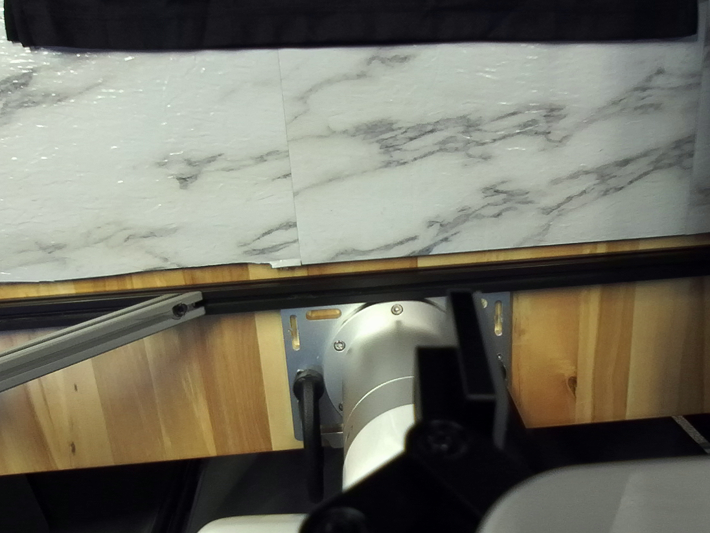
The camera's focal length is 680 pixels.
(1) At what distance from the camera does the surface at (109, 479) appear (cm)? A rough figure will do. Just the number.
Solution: 104
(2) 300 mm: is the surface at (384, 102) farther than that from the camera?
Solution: yes
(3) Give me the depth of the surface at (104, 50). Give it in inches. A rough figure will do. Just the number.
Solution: 19
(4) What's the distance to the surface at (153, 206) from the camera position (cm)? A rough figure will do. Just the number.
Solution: 52
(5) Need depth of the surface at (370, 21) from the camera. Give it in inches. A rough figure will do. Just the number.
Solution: 19
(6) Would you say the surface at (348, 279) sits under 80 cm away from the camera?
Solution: yes
